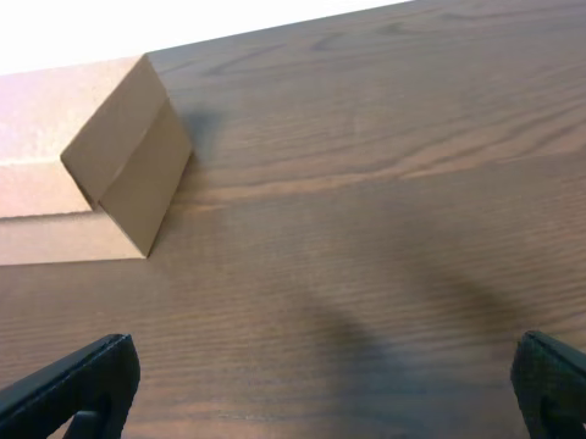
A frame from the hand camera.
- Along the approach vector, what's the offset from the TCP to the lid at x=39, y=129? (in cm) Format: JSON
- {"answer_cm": 17.7}
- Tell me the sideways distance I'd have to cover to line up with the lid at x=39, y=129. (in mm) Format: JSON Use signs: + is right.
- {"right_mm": -181}
